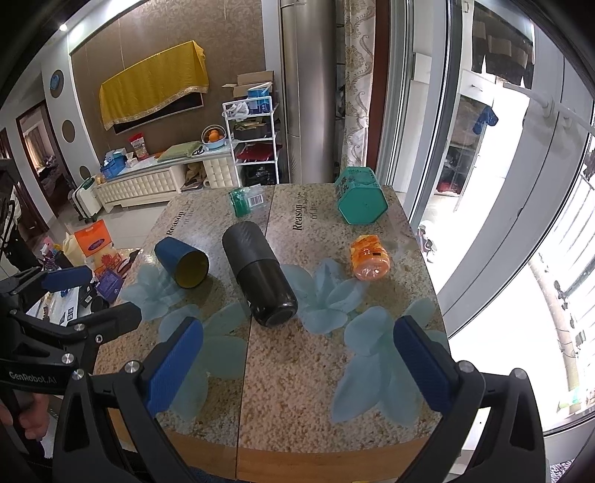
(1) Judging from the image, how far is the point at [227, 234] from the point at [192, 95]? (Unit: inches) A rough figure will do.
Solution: ~71 inches
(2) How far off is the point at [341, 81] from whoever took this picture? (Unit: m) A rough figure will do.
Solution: ~1.22 metres
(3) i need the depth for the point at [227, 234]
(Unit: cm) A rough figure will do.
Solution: ~39 centimetres
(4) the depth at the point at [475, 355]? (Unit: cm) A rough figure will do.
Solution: ~64 centimetres
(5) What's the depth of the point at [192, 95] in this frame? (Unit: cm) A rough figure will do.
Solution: ~141 centimetres
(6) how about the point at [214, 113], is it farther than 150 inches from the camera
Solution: no
